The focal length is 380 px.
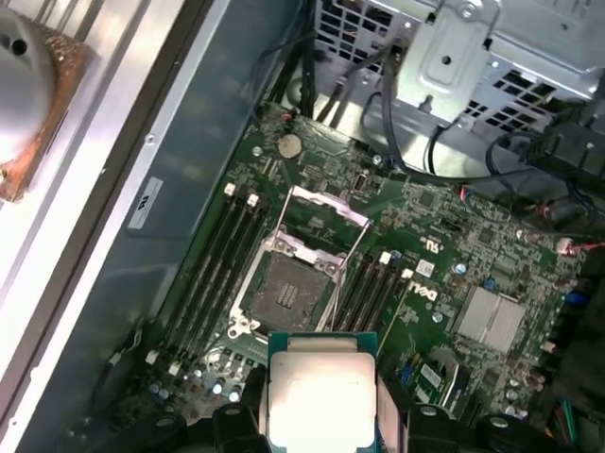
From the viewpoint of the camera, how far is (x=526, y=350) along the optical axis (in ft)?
1.014

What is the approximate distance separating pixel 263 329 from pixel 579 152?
10.23 inches

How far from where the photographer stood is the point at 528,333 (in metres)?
0.310

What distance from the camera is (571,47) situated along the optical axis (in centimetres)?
23.5

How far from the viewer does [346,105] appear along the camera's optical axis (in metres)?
0.333

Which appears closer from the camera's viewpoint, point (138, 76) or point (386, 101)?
point (386, 101)

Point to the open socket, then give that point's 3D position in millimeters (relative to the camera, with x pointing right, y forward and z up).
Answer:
(288,288), at (-10, 310, -47)

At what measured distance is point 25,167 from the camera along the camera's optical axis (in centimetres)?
33.1

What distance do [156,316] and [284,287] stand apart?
110 mm

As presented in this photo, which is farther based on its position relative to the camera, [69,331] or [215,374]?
[215,374]

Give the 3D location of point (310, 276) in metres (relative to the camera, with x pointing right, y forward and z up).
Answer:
(0.008, 0.310, -0.037)

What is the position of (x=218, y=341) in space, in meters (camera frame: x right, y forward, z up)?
(-0.069, 0.311, -0.091)

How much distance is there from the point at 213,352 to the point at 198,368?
0.017 m

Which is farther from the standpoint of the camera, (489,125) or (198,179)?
(489,125)

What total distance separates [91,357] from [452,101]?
275mm

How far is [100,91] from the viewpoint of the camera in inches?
13.51

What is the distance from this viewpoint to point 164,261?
0.912 ft

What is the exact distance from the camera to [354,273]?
0.312 meters
